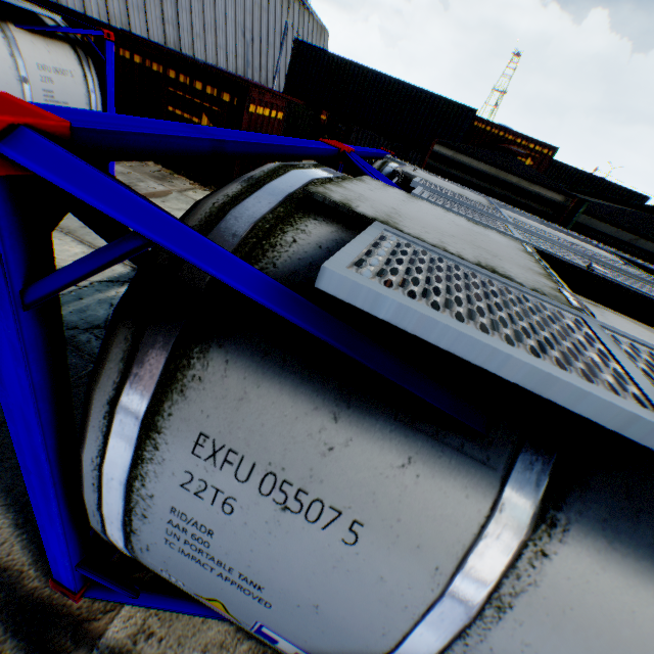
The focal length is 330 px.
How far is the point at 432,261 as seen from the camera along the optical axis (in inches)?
44.9

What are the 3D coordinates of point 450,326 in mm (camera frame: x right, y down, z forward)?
(275, -1, 729)

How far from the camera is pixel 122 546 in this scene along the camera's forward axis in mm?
1698

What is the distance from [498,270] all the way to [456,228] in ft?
1.98

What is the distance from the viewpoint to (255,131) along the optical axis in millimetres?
9914

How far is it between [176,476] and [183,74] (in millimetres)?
11499

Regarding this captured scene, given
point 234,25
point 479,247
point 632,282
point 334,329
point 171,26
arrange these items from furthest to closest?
point 234,25 > point 171,26 > point 632,282 > point 479,247 > point 334,329

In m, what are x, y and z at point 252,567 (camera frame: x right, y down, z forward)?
(-0.29, 0.95, 1.29)

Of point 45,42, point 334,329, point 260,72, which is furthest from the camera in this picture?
point 260,72

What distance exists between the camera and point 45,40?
6180mm

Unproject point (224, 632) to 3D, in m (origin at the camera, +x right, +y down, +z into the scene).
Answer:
(-0.76, 2.24, 2.41)

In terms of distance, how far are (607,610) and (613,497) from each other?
13.3 inches

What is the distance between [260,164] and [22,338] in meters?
11.5

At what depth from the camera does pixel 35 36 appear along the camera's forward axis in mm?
6031

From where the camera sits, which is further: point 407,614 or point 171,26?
point 171,26

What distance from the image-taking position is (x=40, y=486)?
156 centimetres

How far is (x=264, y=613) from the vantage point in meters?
1.42

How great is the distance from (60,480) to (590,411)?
2.07m

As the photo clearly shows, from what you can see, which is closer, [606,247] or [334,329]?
[334,329]

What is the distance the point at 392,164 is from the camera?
4.36 meters

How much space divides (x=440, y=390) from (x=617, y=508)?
2.15 feet

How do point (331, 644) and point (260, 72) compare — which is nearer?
point (331, 644)

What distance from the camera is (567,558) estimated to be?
1007mm
